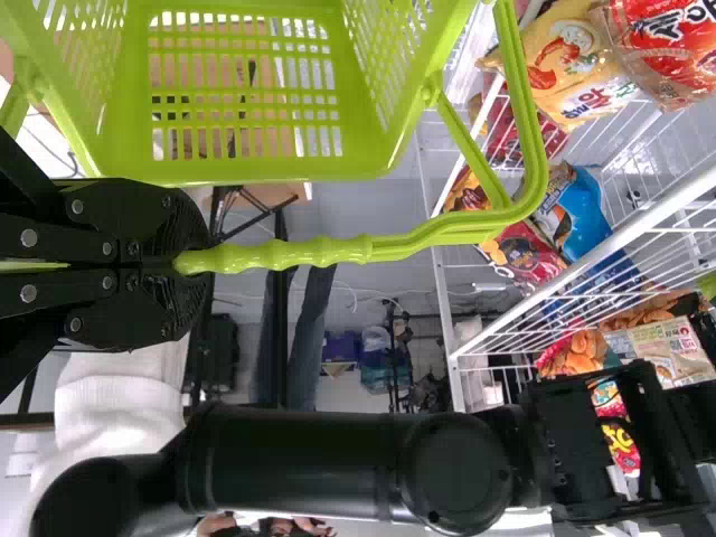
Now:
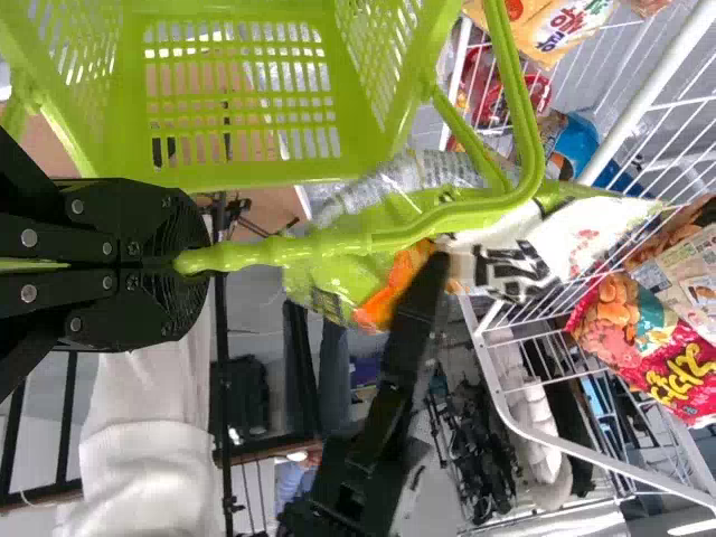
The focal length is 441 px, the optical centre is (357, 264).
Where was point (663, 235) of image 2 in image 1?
[640, 311]
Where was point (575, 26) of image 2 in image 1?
[601, 103]
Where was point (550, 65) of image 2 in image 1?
[570, 128]
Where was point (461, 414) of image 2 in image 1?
[420, 404]
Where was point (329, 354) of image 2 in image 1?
[305, 328]
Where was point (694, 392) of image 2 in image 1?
[634, 447]
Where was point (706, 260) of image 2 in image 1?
[671, 345]
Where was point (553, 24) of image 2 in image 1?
[580, 98]
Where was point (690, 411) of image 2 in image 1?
[629, 463]
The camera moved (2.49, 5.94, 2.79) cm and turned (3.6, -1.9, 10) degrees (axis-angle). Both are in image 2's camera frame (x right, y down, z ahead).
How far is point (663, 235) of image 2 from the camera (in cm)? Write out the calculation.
In image 1: (640, 311)
Lens distortion: small
With the camera's turn undone = (640, 311) rotated by (-3.6, 1.9, -10) degrees = (669, 288)
Parallax in y = 288 − 235 = 53 px
Pixels from centre = 288 − 264 = 24 px
Depth = (focal length × move down − pixels from centre × move ahead) / parallax = (441 × 5.94 − 24 × 2.79) / 53 = (2619.54 − 66.96) / 53 = 2552.58 / 53 = 48.2 cm
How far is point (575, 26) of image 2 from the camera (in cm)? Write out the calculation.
In image 1: (601, 103)
Lens distortion: small
With the camera's turn undone = (601, 103) rotated by (-3.6, 1.9, -10) degrees = (585, 91)
Parallax in y = 91 − 26 = 65 px
Pixels from centre = 91 − 264 = -173 px
Depth = (focal length × move down − pixels from centre × move ahead) / parallax = (441 × 5.94 − (-173) × 2.79) / 65 = (2619.54 − (-482.67)) / 65 = 3102.21 / 65 = 47.7 cm
